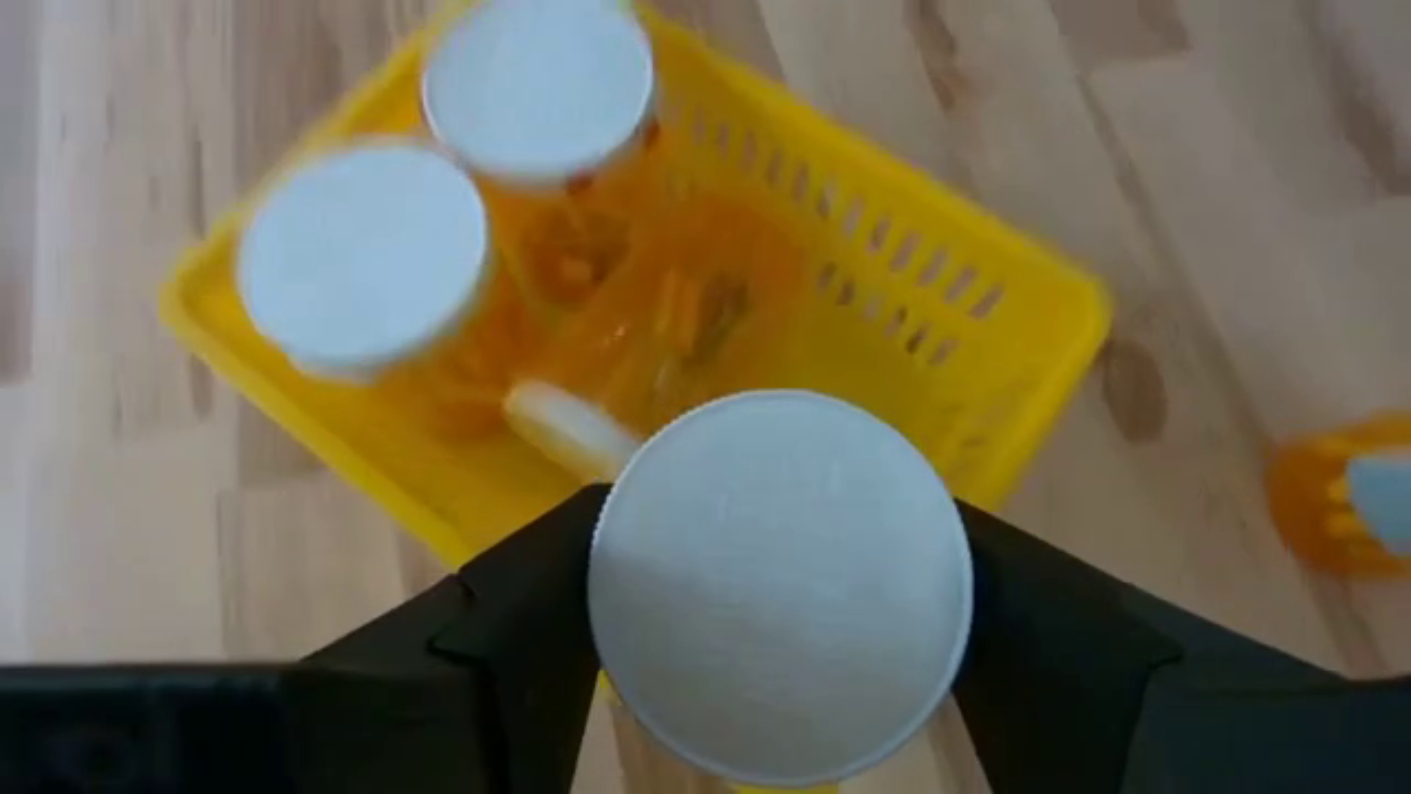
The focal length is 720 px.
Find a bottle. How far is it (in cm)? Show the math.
Position in the image: (1339, 473)
Edge pixels: (1338, 431), (1338, 572)
Span in the image = 572 − 431 = 141 px
Real span ≈ 3.5 cm
Depth = focal length × real span / span in the image = 720 × 3.5 / 141 = 17.9 cm
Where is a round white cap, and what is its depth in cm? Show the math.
Position in the image: (781, 559)
Edge pixels: (589, 588), (971, 588)
Span in the image = 971 − 589 = 382 px
Real span ≈ 4.3 cm
Depth = focal length × real span / span in the image = 720 × 4.3 / 382 = 8.1 cm
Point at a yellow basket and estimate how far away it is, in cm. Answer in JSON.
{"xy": [949, 334], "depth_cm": 16.5}
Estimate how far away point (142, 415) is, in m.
0.187
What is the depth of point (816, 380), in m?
0.189
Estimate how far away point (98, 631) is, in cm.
17.1
